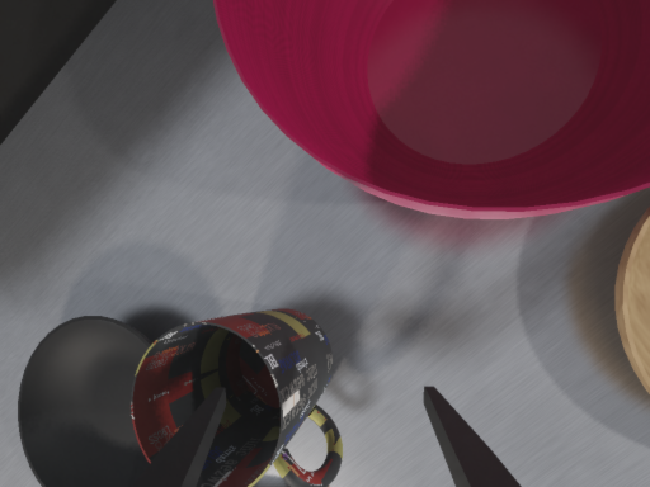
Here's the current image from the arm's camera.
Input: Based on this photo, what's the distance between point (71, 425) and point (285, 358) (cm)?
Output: 26
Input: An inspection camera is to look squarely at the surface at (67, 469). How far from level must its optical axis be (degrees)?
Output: 40
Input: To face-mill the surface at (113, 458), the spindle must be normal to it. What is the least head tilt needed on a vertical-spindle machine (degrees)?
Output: 28
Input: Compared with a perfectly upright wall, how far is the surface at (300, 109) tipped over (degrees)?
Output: 16
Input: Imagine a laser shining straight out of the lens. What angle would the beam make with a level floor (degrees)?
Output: 74
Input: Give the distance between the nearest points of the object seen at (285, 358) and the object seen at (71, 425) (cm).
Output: 3
